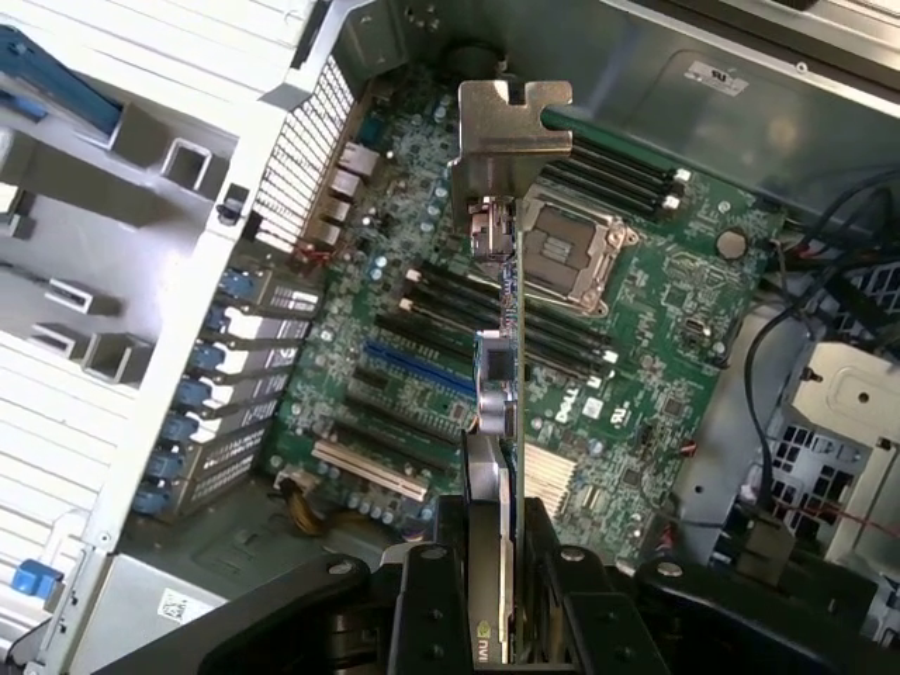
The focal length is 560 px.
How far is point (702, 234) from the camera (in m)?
0.39
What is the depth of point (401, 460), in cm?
40.0
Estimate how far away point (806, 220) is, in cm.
39.1
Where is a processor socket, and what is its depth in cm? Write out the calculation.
Location: (573, 239)
Endpoints: (548, 295), (587, 206)
Size in the image = sqrt((587 - 548)^2 + (295 - 206)^2) = 97 px
Real size: about 6.9 cm
Distance = focal length * real size / size in the image = 560 * 6.9 / 97 = 39.8 cm
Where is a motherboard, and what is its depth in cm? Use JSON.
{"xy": [644, 256], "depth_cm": 39.5}
